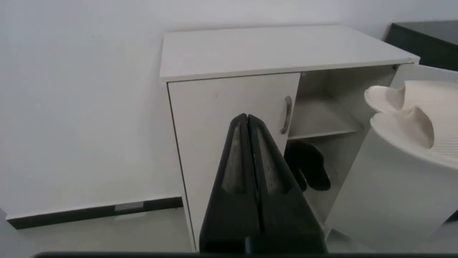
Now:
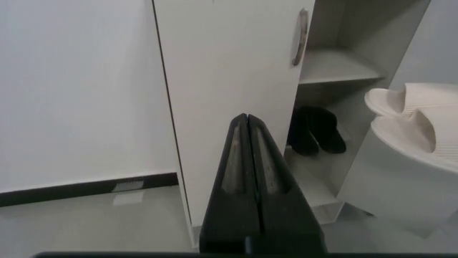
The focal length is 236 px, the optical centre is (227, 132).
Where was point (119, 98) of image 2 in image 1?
[131, 134]
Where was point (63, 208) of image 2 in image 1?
[73, 227]
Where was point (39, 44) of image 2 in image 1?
[67, 92]
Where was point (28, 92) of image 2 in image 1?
[52, 129]
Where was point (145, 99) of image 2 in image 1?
[154, 135]
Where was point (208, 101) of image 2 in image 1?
[212, 152]
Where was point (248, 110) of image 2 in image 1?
hidden
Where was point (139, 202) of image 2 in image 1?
[143, 222]
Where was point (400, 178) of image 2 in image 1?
[376, 214]
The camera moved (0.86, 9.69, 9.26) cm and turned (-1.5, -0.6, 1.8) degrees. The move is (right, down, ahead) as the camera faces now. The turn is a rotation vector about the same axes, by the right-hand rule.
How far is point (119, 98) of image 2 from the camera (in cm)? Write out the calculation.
Match in image 1: (131, 134)
Lens distortion: small
With the camera's turn undone = (131, 134) rotated by (1.5, 0.6, -1.8) degrees = (134, 131)
Shift in y = 131 - 98 = 33 px
Pixels from centre = 131 - 132 = -1 px
Depth = (focal length * move down - pixels from centre * move ahead) / shift = (236 * 9.69 - (-1) * 9.26) / 33 = (2286.84 - (-9.26)) / 33 = 2296.1 / 33 = 69.6 cm
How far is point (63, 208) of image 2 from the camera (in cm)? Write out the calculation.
Match in image 1: (73, 227)
Lens distortion: small
With the camera's turn undone = (73, 227) rotated by (1.5, 0.6, -1.8) degrees = (81, 224)
Shift in x = 81 - 63 = 18 px
Pixels from centre = 81 - 227 = -146 px
Depth = (focal length * move right - pixels from centre * move ahead) / shift = (236 * 0.86 - (-146) * 9.26) / 18 = (202.96 - (-1351.96)) / 18 = 1554.92 / 18 = 86.4 cm
